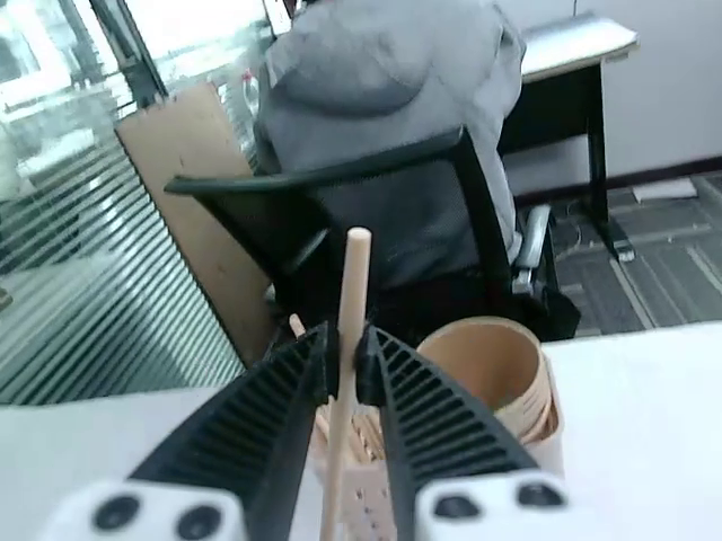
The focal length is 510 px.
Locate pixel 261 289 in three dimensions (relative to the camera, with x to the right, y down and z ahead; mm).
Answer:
(-314, 51, 1439)

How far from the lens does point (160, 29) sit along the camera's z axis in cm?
136.8

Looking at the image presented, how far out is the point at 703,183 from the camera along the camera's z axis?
2.048 m

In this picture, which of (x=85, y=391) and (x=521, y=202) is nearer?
(x=85, y=391)

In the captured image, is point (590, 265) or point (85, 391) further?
point (590, 265)

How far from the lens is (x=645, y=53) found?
1903 millimetres

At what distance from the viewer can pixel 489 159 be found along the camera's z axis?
81.7cm

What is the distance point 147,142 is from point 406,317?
669 millimetres

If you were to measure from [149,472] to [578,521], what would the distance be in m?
0.066

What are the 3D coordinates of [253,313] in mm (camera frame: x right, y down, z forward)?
(-323, 117, 1382)

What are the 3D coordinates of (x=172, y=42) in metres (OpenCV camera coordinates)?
(-0.550, -0.629, 1.404)

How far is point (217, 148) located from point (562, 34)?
1.259 metres

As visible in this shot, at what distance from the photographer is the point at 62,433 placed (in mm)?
629

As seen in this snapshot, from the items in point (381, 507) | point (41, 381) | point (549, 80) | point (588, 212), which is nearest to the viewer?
point (381, 507)

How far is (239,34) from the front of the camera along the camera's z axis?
1.753 metres

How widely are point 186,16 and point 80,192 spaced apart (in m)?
0.773

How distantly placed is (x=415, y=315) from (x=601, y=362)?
43.1cm

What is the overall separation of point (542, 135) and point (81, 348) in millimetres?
1548

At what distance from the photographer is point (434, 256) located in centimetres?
80.1

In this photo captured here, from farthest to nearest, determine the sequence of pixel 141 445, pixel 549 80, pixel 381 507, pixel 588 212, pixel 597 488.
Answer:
1. pixel 588 212
2. pixel 549 80
3. pixel 141 445
4. pixel 597 488
5. pixel 381 507

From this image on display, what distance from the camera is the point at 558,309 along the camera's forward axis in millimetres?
914

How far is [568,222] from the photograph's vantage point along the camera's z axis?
2091 millimetres
